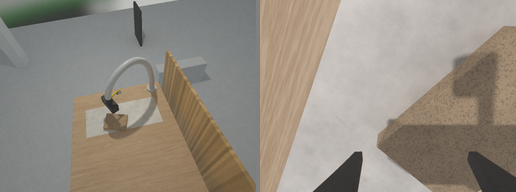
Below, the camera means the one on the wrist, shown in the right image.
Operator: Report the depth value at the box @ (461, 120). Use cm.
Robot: Estimated at 18.2 cm.
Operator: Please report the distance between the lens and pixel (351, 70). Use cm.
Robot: 19.3 cm.
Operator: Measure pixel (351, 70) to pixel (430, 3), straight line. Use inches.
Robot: 3.9 in or so.
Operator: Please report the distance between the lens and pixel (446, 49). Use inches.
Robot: 7.1 in, roughly.
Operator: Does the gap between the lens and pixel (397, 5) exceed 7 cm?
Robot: yes
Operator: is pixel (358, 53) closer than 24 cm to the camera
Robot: yes
